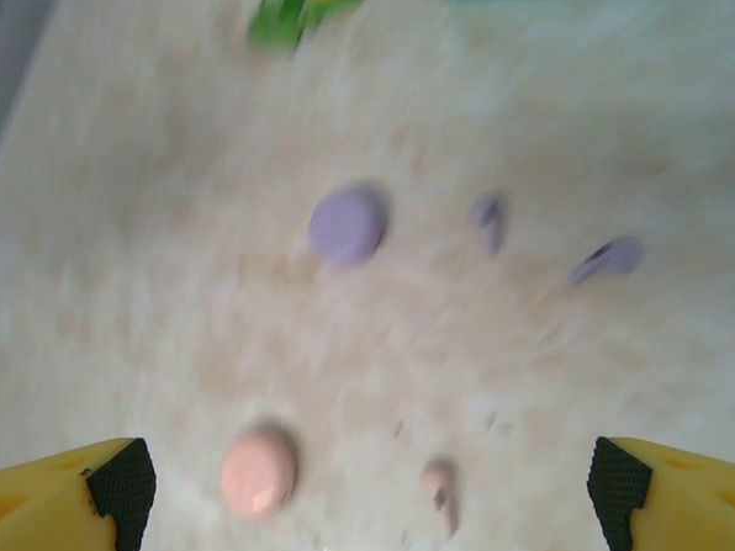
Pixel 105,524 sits 0.08 m from the camera.
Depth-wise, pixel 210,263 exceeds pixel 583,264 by 0.13 m.
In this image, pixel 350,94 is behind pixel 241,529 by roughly 0.05 m.
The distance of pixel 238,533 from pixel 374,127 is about 0.28 m.
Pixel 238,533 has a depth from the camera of 0.30 m.
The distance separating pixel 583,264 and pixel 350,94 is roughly 0.21 m.
